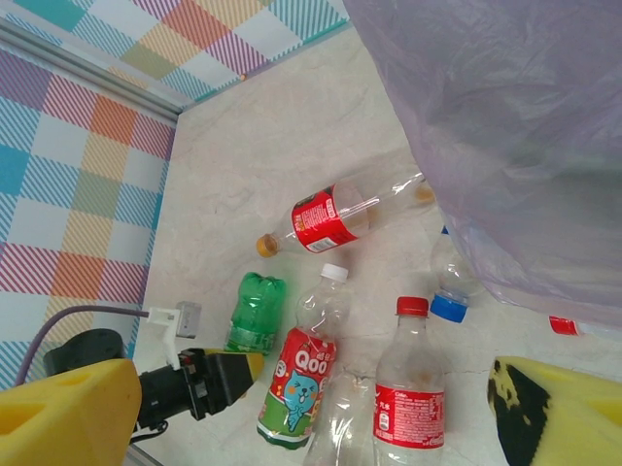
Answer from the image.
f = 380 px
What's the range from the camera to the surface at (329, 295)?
roughly 464 mm
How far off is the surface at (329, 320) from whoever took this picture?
roughly 458 mm
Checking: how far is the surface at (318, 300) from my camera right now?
roughly 460 mm
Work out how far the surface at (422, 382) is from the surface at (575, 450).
roughly 295 mm
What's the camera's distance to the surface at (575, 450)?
roughly 64 mm
